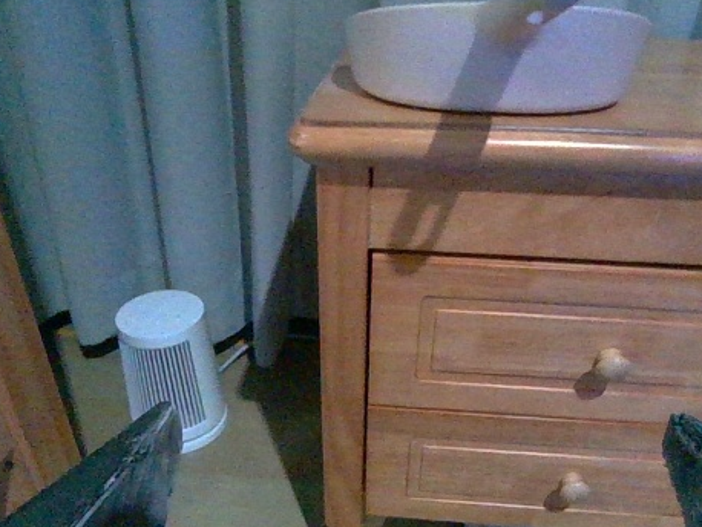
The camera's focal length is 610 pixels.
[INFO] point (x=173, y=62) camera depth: 72.3 cm
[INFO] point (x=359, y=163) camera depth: 38.3 cm
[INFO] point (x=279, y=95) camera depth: 74.0 cm
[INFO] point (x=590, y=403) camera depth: 47.9 cm
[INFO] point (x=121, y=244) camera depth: 88.2 cm
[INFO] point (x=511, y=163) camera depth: 36.6 cm
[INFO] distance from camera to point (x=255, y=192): 80.0 cm
